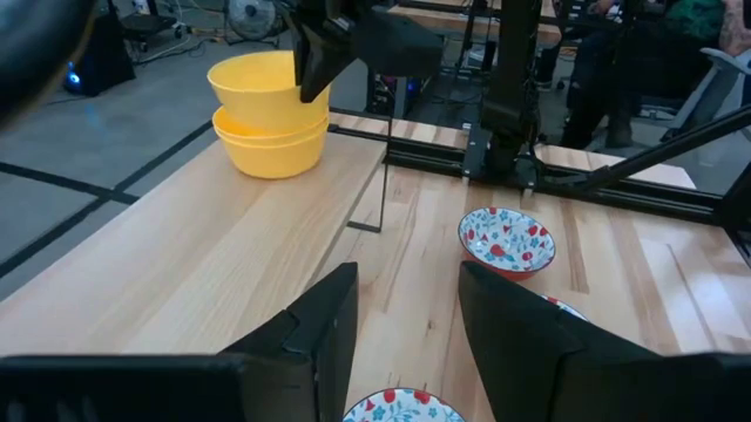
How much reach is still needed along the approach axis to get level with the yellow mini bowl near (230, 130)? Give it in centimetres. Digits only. 27.5
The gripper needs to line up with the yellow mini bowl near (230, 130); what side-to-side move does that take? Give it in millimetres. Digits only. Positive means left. 154
